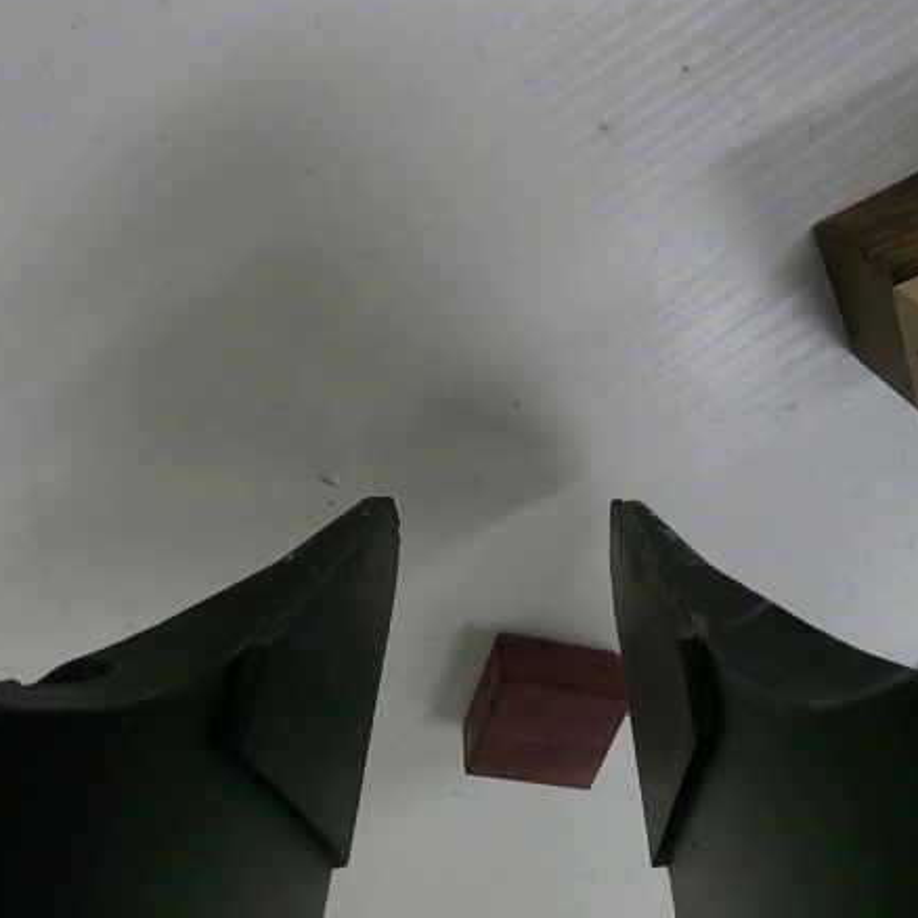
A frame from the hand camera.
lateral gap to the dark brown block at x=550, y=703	Right 1.0 centimeters.
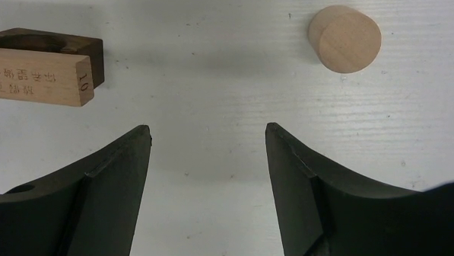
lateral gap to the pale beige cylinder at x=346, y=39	Right 6.5 centimeters.
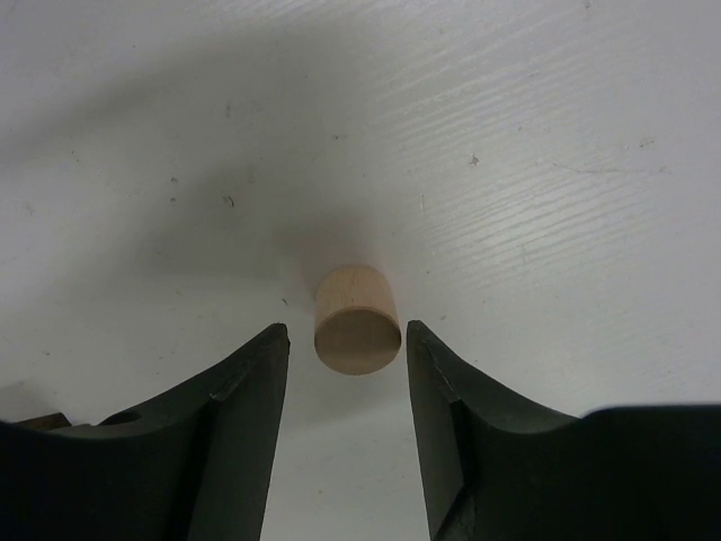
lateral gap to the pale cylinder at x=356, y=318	Right 0.3 centimeters.
